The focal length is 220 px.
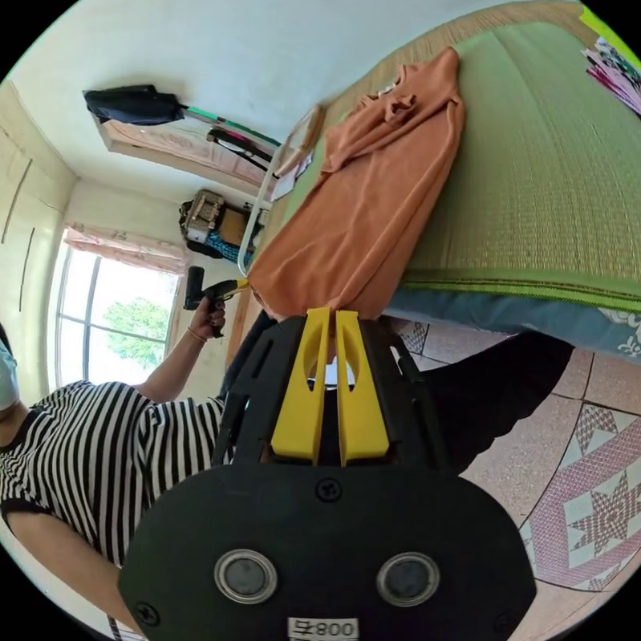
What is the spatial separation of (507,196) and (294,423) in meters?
0.323

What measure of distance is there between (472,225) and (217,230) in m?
2.626

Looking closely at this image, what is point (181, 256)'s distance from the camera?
2.590m

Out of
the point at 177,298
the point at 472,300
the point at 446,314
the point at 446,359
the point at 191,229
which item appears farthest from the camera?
the point at 177,298

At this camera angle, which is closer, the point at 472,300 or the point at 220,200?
the point at 472,300

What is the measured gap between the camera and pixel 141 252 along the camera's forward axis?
231.3cm

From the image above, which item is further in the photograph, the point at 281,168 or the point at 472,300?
the point at 281,168

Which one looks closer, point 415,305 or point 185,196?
point 415,305

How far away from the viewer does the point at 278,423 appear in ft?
0.220

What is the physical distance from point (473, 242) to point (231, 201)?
2.727 metres

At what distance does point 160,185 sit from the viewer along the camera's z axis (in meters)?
1.971

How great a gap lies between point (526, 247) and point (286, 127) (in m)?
1.471

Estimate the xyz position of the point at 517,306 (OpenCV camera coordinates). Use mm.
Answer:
(217, -15, 188)

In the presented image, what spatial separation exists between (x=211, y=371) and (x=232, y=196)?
2.498 m

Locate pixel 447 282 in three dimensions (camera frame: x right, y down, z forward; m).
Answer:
(0.161, -0.048, 0.255)

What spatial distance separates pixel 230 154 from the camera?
4.721 feet

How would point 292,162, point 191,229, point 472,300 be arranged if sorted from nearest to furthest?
point 472,300 < point 292,162 < point 191,229

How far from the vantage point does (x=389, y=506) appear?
0.134 feet

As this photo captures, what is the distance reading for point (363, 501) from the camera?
43 millimetres

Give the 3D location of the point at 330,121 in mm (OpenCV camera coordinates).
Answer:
(35, -861, 746)

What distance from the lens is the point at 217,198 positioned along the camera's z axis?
82.62 inches

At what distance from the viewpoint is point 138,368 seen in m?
2.750

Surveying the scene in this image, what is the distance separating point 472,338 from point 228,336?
10.414ft
